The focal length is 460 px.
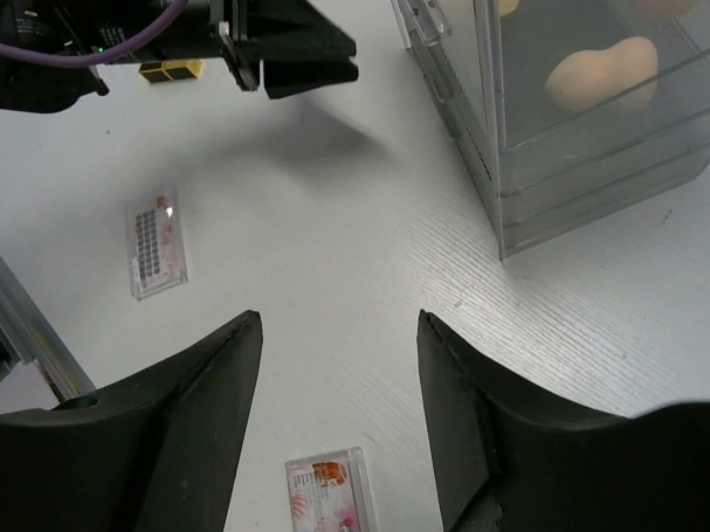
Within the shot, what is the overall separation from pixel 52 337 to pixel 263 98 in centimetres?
35.6

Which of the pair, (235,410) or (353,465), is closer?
(235,410)

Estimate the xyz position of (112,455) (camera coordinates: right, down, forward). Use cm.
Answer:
(-3.2, 2.5, 5.9)

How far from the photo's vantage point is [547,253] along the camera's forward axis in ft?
1.20

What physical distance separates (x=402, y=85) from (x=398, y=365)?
0.904ft

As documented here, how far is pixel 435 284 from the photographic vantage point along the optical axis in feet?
1.27

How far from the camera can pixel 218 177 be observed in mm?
500

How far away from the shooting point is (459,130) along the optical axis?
1.211 feet

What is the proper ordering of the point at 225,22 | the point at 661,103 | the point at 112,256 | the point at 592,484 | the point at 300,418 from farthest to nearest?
the point at 112,256 → the point at 300,418 → the point at 225,22 → the point at 661,103 → the point at 592,484

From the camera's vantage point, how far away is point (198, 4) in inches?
12.52

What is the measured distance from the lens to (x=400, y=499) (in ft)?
1.12

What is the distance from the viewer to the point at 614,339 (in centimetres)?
33.1

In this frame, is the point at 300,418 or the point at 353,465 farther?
the point at 300,418

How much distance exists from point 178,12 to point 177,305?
0.27 metres

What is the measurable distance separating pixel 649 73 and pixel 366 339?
26.7 centimetres

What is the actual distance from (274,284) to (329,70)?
196 mm

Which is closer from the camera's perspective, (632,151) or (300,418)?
(632,151)

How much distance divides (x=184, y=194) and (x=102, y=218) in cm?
11.5

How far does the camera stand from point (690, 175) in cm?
33.7

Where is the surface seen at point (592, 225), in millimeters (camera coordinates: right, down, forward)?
(189, -33, 361)

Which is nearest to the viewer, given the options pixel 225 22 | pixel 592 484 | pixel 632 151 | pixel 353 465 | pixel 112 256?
pixel 592 484

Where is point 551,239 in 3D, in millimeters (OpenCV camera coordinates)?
(159, -22, 367)

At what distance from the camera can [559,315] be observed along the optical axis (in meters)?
0.35
